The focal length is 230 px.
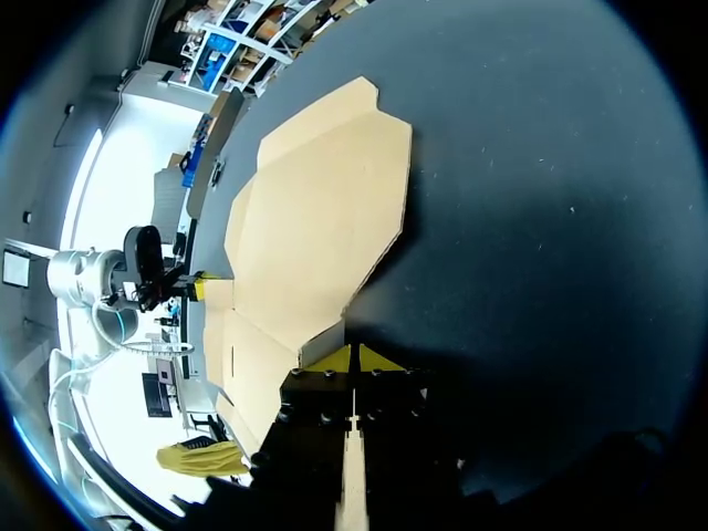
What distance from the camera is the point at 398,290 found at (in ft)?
0.350

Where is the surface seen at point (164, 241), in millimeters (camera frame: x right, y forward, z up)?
(-2367, 2136, 302)

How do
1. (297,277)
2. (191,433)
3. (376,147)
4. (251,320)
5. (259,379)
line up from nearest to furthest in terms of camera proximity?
(376,147) < (297,277) < (259,379) < (251,320) < (191,433)

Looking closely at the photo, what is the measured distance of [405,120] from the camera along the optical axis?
0.382ft

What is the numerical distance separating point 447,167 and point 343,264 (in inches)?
3.00

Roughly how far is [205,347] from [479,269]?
377 mm

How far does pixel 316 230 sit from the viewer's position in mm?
154

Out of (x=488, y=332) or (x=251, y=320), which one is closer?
(x=488, y=332)

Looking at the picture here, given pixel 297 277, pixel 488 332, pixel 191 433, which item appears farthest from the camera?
pixel 191 433

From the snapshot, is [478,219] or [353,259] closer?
[478,219]

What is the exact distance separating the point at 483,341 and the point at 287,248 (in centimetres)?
15.2

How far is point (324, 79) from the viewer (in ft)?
0.662

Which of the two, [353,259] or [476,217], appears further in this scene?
[353,259]

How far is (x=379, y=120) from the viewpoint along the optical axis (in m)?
0.129

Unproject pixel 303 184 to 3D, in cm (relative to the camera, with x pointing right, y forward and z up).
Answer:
(-4.3, 17.7, 6.6)

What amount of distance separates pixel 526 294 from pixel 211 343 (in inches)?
14.74

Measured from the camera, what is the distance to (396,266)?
11.0cm

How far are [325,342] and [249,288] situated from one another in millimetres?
152

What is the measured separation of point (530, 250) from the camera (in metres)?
0.069

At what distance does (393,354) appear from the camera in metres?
0.104

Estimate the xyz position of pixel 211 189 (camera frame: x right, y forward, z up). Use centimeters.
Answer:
(-42.8, 56.6, 22.6)

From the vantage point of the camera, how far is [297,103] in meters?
0.238
